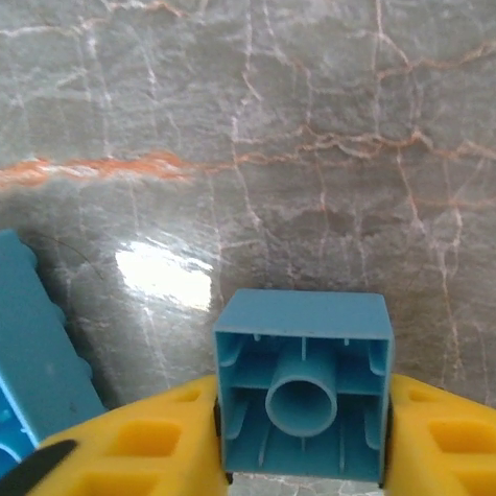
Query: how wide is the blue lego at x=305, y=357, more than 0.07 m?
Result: Nope
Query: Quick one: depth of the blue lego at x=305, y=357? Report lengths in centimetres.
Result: 7.7
